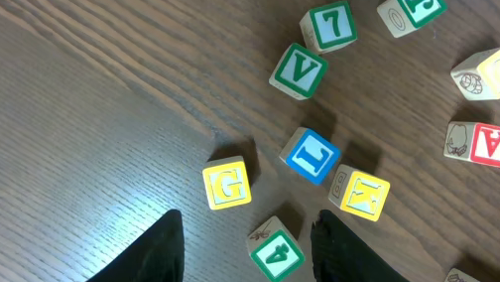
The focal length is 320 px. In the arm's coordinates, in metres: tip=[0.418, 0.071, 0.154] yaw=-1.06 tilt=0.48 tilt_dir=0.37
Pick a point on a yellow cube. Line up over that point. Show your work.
Yellow cube: at (228, 193)
Going straight down, the gripper lands at: (229, 167)
Error right in the picture ≈ -0.001 m
Error up in the picture ≈ -0.018 m
Picture right, in the arm's axes = (cos(yaw), sin(yaw)) = (cos(-1.06), sin(-1.06)) = (0.489, -0.872)
Picture up, in the arm's axes = (-sin(yaw), cos(yaw)) = (0.872, 0.489)
Move = error right × picture right + error up × picture up = -0.001 × (0.489, -0.872) + (-0.018) × (0.872, 0.489) = (-0.016, -0.008) m
Target = tip + move = (0.418, 0.071) + (-0.016, -0.008) = (0.402, 0.063) m
Length of the move = √((-0.016)² + (-0.008)²) = 0.018 m
Lined up to begin with (within 0.02 m)? 0.018 < 0.02, so yes
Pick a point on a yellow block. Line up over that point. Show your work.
Yellow block: at (367, 189)
Going straight down, the gripper lands at: (229, 167)
Error right in the picture ≈ 0.099 m
Error up in the picture ≈ -0.015 m
Picture right, in the arm's axes = (cos(yaw), sin(yaw)) = (cos(-1.06), sin(-1.06)) = (0.489, -0.872)
Picture up, in the arm's axes = (-sin(yaw), cos(yaw)) = (0.872, 0.489)
Move = error right × picture right + error up × picture up = 0.099 × (0.489, -0.872) + (-0.015) × (0.872, 0.489) = (0.035, -0.094) m
Target = tip + move = (0.418, 0.071) + (0.035, -0.094) = (0.453, -0.023) m
Length of the move = √(0.035² + (-0.094)²) = 0.100 m
Lined up to begin with (within 0.02 m)? 0.100 ≥ 0.02, so no
